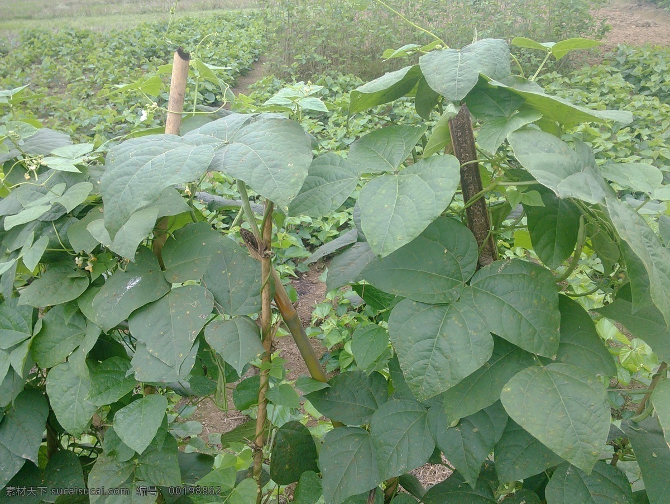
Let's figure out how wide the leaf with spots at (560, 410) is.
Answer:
8.3cm
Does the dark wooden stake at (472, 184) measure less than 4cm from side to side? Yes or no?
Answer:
yes
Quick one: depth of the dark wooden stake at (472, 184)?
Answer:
79.7cm
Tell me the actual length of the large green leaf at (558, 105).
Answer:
15.5cm
